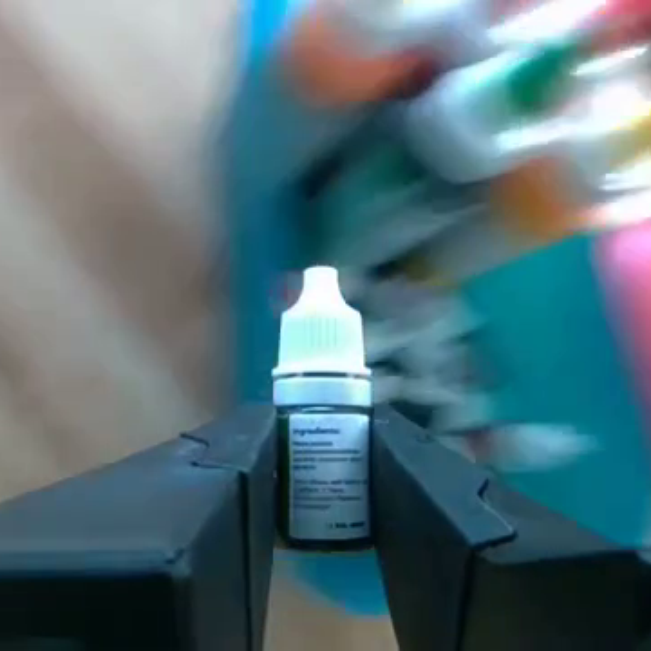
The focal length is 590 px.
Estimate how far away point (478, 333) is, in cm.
22.0
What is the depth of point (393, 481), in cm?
8.2
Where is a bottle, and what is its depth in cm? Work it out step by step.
Pixel: (320, 373)
Edge pixels: (322, 268), (322, 550)
Apparent size = 550 − 268 = 282 px
Physical size ≈ 4.9 cm
Distance = focal length × physical size ÷ apparent size = 590 × 4.9 ÷ 282 = 10.3 cm
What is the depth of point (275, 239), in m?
0.164
